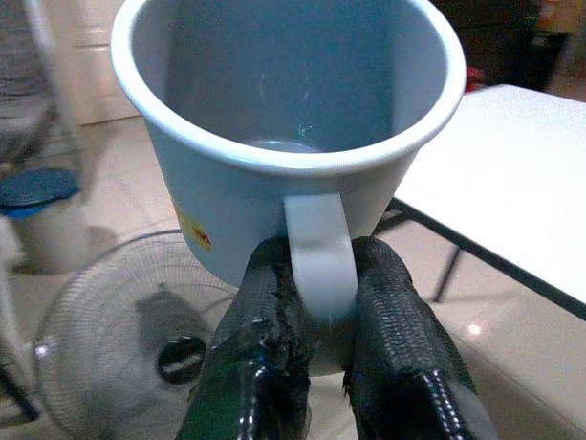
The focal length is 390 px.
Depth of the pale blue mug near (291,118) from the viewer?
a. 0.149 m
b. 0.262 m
a. 0.149 m
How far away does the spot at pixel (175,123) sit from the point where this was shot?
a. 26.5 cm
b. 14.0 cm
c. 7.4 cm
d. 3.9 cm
c. 7.4 cm
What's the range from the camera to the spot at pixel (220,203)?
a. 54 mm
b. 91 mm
b. 91 mm
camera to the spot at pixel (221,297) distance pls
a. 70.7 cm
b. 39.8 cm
a. 70.7 cm
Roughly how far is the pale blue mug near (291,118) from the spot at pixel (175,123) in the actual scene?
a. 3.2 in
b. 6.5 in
a. 3.2 in
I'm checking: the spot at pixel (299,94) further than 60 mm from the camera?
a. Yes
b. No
a. Yes
